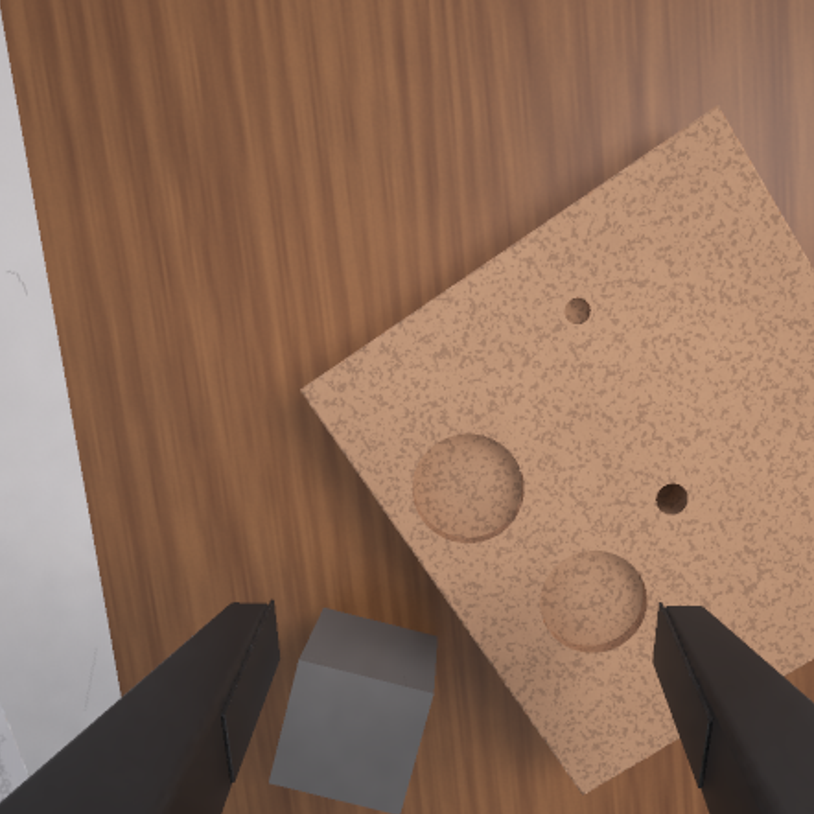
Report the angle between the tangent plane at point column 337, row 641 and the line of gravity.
0°
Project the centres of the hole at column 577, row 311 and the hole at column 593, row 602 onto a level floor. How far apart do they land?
6 centimeters
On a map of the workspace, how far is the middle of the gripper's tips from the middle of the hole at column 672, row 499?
5 centimeters
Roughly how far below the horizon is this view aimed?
83°
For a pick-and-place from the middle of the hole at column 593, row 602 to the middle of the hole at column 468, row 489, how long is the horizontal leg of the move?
4 centimeters
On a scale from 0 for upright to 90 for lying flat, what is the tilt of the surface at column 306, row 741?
90°
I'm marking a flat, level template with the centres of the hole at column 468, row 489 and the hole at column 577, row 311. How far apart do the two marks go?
4 centimeters
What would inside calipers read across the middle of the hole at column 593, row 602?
2 centimeters
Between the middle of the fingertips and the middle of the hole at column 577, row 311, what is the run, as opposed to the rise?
6 centimeters
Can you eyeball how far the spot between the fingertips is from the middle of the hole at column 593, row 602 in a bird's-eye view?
3 centimeters
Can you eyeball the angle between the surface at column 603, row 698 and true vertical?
90°
